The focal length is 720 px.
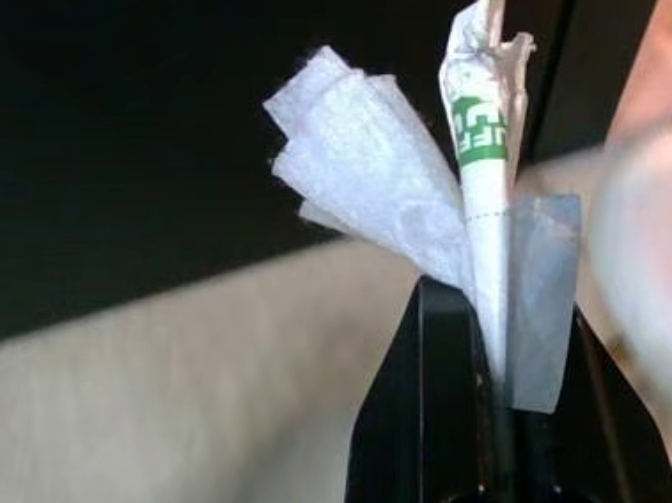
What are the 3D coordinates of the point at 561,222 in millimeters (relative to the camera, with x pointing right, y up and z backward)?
(25, 3, -80)

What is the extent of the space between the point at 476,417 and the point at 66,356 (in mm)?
959

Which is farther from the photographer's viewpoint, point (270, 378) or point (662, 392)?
point (270, 378)

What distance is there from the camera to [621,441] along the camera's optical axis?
2.81 inches

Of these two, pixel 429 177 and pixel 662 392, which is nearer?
pixel 429 177

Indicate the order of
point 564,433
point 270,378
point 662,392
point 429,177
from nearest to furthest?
point 564,433, point 429,177, point 662,392, point 270,378

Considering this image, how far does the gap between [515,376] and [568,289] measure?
1.1 cm

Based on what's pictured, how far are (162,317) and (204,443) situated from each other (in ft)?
0.60

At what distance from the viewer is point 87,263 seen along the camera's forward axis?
3.051 ft

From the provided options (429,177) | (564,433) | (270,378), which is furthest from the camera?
(270,378)

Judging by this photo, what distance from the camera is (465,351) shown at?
0.08 meters

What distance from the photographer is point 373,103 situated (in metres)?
0.10

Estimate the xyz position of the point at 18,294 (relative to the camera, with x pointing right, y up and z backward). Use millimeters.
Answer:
(-377, -50, -932)

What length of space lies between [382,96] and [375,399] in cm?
4.4

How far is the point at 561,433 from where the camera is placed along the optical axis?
0.07 m

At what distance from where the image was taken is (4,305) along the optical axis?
0.94 m

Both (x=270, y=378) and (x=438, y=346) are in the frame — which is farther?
(x=270, y=378)

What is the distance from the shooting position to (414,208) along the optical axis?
9.3cm

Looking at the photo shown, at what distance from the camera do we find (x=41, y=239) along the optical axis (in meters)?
0.87

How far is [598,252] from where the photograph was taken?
499 millimetres

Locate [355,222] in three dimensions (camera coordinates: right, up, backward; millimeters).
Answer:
(3, 4, -103)

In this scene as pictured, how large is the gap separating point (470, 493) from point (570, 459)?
10 millimetres

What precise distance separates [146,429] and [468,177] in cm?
87.2
